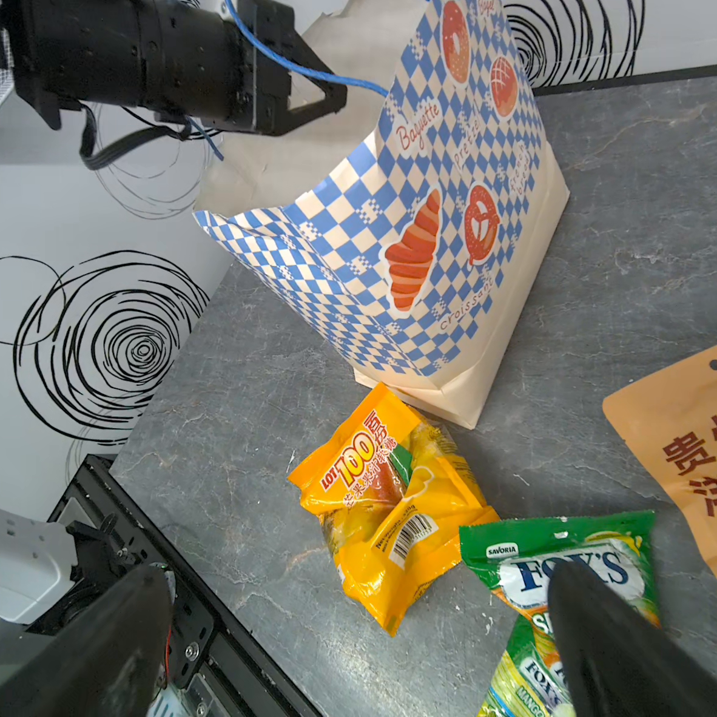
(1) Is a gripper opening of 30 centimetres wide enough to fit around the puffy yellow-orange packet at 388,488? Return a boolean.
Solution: true
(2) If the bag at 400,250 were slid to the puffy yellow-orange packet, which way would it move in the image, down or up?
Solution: down
